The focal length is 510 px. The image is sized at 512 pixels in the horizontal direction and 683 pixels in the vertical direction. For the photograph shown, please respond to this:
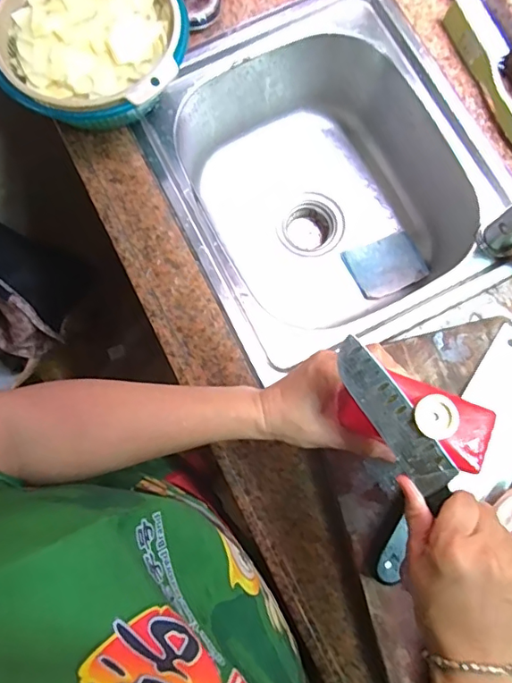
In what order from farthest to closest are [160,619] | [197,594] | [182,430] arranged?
1. [182,430]
2. [197,594]
3. [160,619]

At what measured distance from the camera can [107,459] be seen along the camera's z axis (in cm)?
40.6

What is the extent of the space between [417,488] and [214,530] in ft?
0.497

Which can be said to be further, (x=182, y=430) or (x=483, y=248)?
(x=483, y=248)

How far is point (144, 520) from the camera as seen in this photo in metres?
0.309

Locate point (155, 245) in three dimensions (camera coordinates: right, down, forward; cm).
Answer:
(-12.1, -11.6, 61.0)

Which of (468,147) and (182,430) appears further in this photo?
(468,147)

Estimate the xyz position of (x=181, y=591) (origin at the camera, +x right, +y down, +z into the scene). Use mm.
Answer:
(-46, 153, 317)

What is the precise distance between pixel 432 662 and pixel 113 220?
530 millimetres

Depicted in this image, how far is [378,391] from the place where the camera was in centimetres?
38.4

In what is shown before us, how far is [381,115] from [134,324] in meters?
0.812

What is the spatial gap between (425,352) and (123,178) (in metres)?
0.413

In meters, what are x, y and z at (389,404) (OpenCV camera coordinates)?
(0.099, 0.047, 0.384)

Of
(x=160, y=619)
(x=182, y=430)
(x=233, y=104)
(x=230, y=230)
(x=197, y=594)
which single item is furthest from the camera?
(x=230, y=230)

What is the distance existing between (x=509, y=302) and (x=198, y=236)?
376 mm

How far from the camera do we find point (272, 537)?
21.91 inches

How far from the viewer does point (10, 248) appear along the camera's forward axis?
0.875 m

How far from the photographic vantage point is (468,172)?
26.15 inches

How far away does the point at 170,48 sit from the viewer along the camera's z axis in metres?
0.554

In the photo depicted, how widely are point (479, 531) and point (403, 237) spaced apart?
0.551 meters

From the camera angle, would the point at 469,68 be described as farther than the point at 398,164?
No

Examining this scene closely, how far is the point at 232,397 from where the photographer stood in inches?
17.61

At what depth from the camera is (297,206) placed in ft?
2.723
